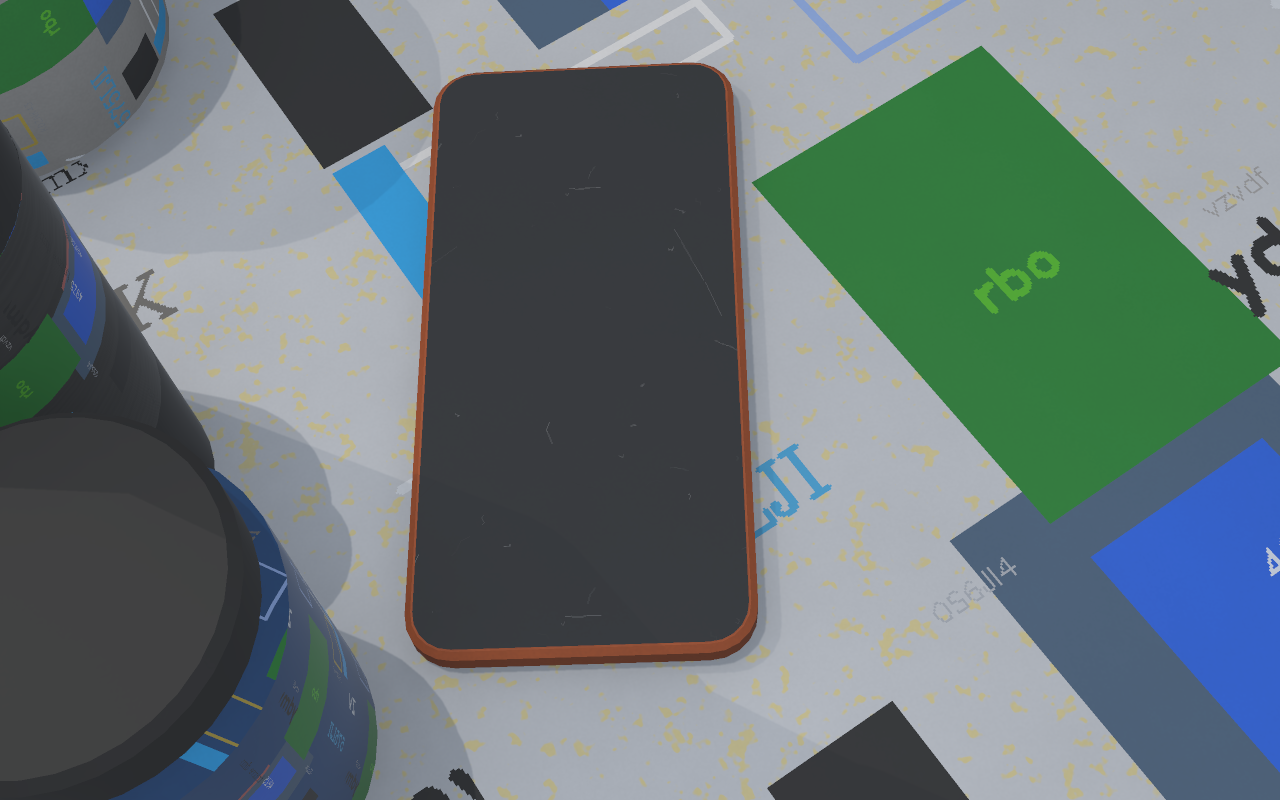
width (the phone) = 3.0 in
